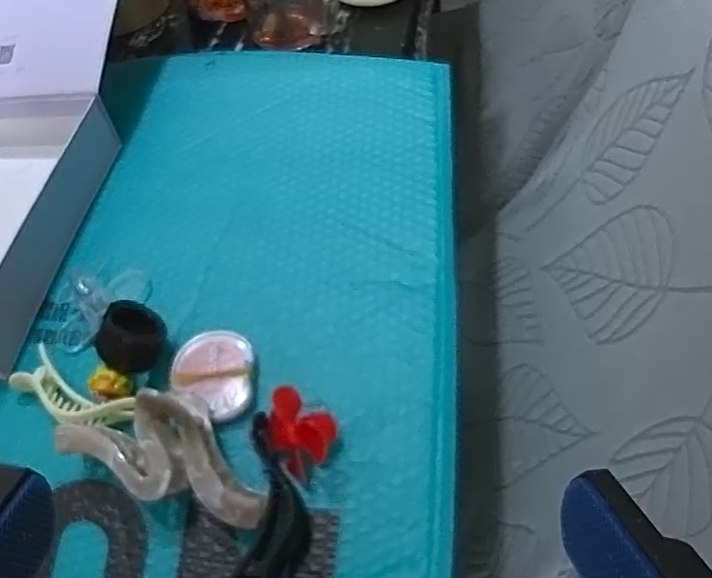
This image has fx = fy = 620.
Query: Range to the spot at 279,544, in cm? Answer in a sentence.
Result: Relative to the camera, the spot at 279,544 sits at a depth of 29.9 centimetres.
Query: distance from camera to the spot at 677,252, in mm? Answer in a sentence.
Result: The spot at 677,252 has a depth from the camera of 338 millimetres.
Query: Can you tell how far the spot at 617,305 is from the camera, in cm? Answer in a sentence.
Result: The depth of the spot at 617,305 is 38.2 centimetres.
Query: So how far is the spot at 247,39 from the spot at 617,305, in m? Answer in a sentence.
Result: The real-world distance between the spot at 247,39 and the spot at 617,305 is approximately 0.424 metres.
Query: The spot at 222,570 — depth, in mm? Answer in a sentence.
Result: The range from the camera to the spot at 222,570 is 299 millimetres.
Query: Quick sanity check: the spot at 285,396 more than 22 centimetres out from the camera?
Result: yes
